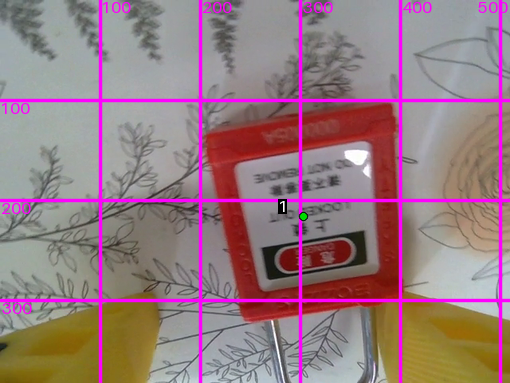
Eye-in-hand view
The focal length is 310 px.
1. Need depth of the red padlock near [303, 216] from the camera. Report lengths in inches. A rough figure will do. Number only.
3
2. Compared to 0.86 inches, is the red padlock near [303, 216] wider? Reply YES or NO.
YES
